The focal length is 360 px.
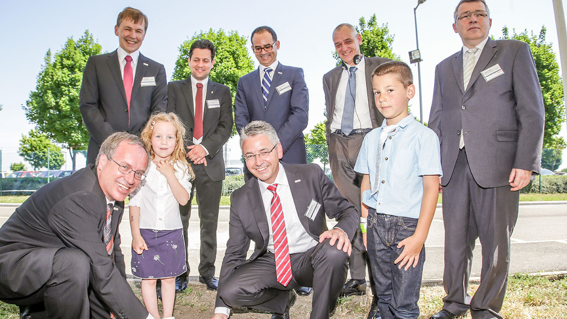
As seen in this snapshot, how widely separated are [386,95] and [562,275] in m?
3.49

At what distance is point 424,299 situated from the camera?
339 centimetres

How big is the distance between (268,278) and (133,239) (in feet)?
3.66

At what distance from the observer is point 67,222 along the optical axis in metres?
2.12

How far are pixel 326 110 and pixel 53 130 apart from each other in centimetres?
2720

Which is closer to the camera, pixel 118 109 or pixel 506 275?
pixel 506 275

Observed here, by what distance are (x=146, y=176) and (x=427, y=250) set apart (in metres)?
4.98

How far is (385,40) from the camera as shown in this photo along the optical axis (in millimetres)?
17206

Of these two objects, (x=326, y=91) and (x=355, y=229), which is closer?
(x=355, y=229)

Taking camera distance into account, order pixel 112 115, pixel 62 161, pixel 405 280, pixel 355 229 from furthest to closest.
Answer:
pixel 62 161, pixel 112 115, pixel 355 229, pixel 405 280

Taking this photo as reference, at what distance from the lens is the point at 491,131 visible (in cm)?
282

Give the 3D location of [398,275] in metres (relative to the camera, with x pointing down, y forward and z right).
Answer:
(0.73, 2.30, 0.72)

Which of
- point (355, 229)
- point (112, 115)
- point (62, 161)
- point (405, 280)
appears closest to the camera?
point (405, 280)

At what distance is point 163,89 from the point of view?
150 inches

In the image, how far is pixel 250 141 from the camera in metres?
2.67

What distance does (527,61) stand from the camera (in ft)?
9.21

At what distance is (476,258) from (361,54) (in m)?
3.95

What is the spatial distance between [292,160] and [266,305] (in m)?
1.51

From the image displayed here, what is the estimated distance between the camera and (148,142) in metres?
3.04

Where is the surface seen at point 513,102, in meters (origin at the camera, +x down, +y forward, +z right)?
(-0.45, 2.85, 1.80)

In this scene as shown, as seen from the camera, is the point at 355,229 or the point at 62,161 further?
the point at 62,161

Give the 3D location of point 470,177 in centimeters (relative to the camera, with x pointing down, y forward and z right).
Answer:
(14, 293, 150)

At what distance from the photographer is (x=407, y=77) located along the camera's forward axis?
2358mm
